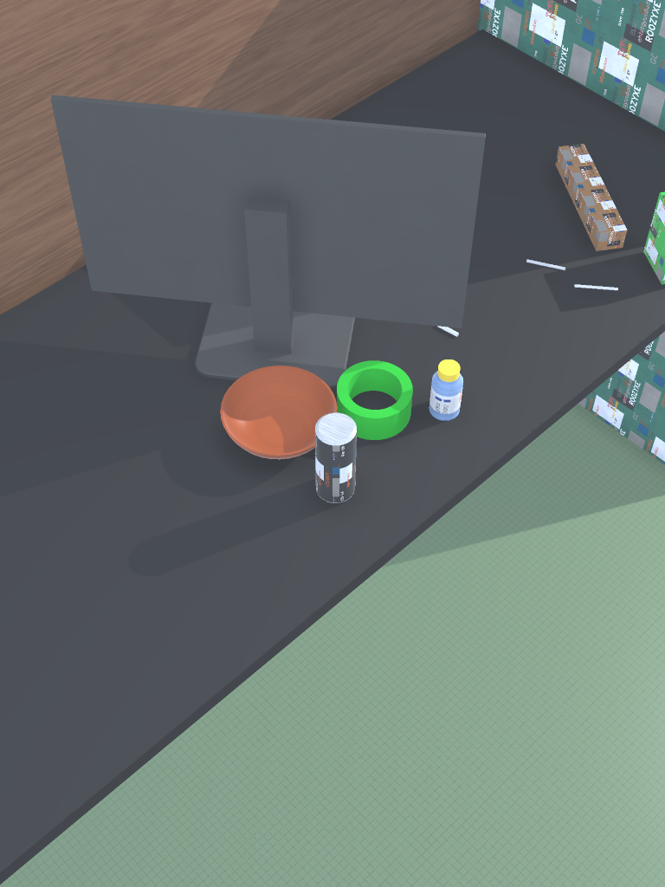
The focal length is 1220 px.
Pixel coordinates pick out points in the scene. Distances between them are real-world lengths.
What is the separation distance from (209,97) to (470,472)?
742 millimetres

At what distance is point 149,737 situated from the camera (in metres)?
1.424

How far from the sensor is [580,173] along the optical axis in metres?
1.992

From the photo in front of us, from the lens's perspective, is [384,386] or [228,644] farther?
[384,386]

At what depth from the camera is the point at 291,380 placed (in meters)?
1.728

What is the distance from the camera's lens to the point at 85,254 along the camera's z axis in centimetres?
171.8

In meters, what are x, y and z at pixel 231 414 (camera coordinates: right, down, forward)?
(-0.141, -0.040, 1.694)

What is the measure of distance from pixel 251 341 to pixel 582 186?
0.613m

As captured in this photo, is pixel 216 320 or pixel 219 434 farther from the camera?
pixel 216 320

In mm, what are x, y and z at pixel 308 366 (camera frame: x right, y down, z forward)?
(-35, -112, 1769)

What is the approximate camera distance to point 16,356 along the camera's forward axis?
1.794 meters

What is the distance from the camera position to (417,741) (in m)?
2.241

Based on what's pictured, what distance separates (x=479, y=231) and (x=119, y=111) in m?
0.678

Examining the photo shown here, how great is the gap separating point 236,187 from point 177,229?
0.400 feet

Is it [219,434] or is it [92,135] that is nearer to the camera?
[92,135]

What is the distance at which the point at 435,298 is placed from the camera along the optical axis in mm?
1691

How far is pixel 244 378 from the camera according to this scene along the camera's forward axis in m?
1.710
